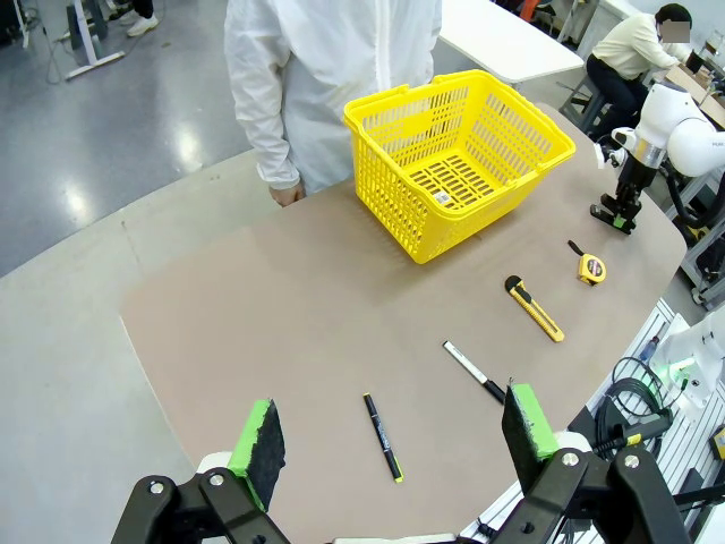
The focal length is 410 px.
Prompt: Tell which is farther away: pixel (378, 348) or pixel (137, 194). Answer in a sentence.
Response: That's pixel (137, 194).

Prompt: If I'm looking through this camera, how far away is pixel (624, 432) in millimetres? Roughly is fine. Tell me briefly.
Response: Estimated at 681mm.

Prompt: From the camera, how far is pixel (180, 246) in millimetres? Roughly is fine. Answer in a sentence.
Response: It's about 1669mm away.

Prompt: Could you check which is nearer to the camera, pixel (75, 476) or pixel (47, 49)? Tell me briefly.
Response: Looks like pixel (75, 476).

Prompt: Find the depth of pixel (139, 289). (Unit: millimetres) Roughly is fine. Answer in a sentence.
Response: That's 605mm.

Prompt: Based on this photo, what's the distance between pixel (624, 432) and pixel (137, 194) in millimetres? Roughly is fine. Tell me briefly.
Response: Just about 2107mm.

